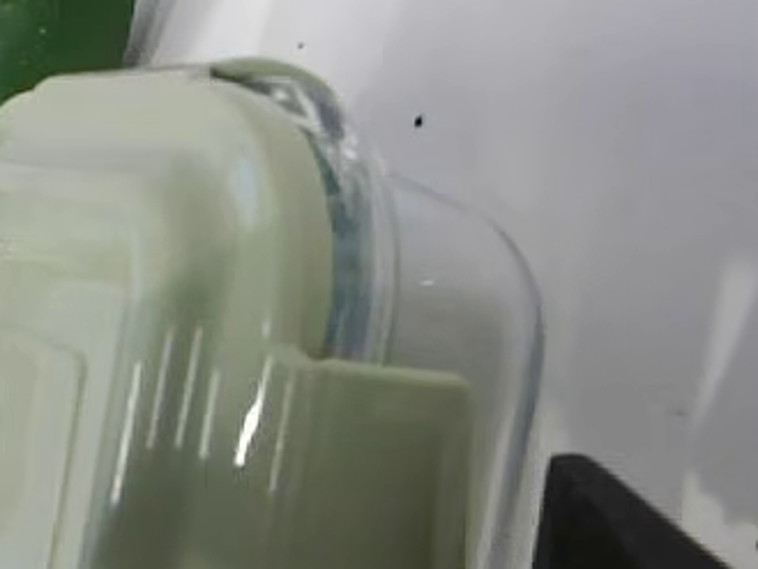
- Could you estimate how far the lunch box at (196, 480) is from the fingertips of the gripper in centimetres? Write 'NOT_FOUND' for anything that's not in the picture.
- Distance is 0.7 centimetres.
